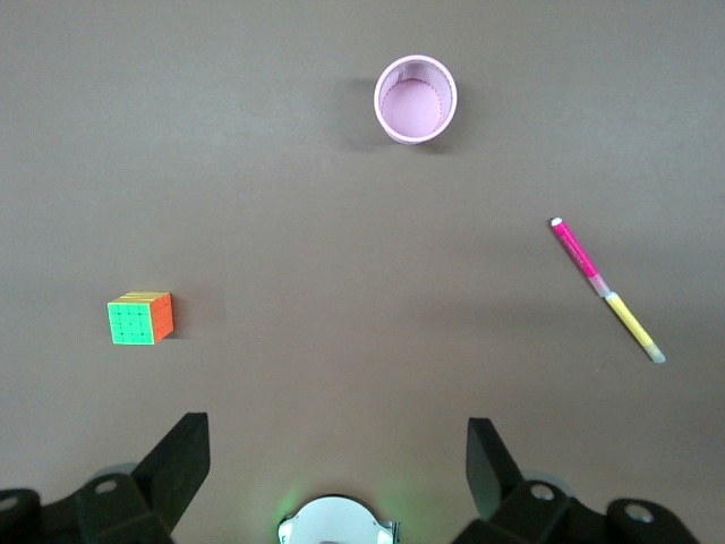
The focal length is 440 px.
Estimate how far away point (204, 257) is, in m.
0.627
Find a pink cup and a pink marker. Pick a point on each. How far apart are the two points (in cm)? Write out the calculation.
Pink cup: pixel (416, 95), depth ≈ 55.8 cm
Pink marker: pixel (560, 227), depth ≈ 58.7 cm
Offset across the image ≈ 25.6 cm
Depth offset = 58.7 − 55.8 = 2.9 cm
Total distance = √(offset across the image² + depth offset²) = √(25.6² + 2.9²) = 25.8 cm
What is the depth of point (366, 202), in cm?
59.9
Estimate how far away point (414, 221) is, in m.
0.602
